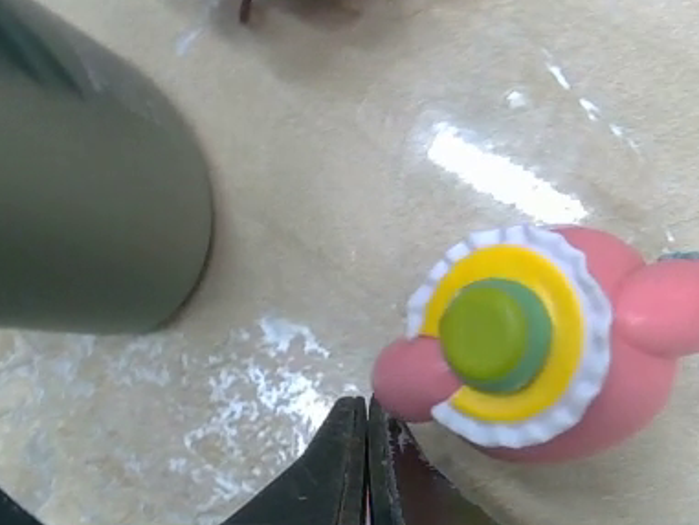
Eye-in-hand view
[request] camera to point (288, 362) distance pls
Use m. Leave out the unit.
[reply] 0.172
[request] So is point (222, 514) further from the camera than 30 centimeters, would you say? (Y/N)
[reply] N
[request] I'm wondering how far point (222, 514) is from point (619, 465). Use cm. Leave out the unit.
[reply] 9.3
